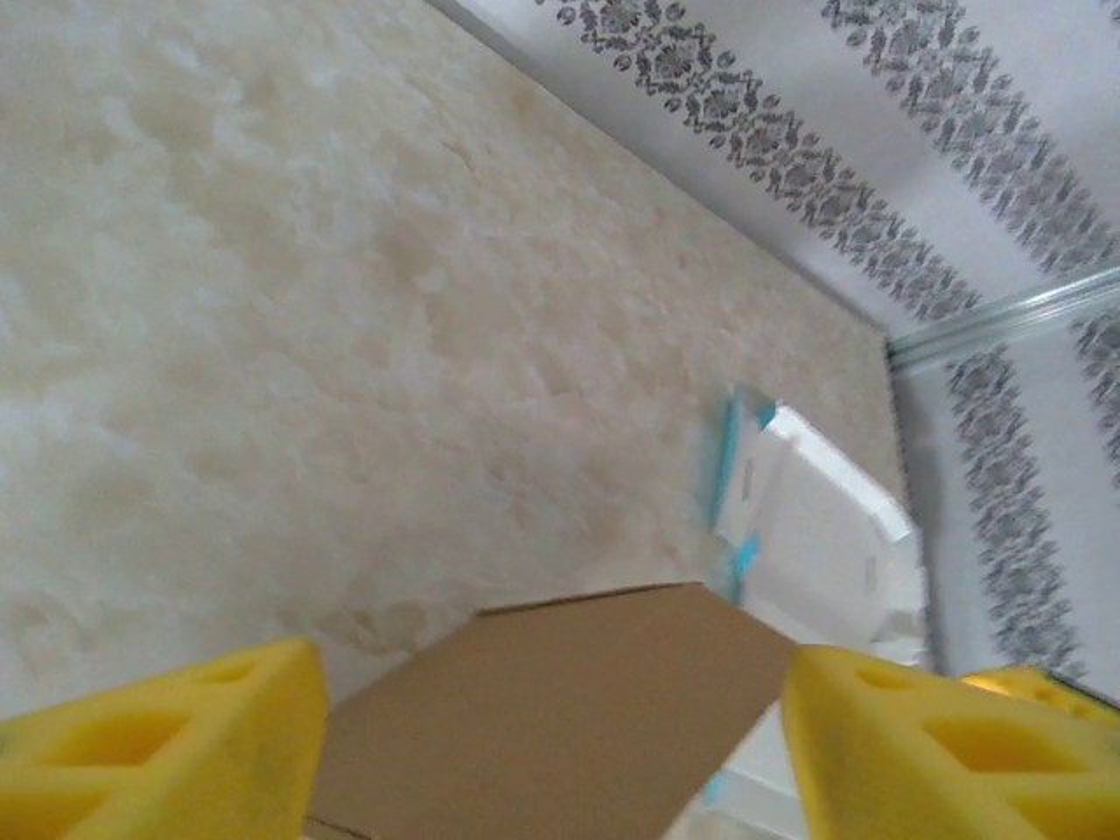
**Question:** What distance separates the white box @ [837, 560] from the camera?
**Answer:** 0.624m

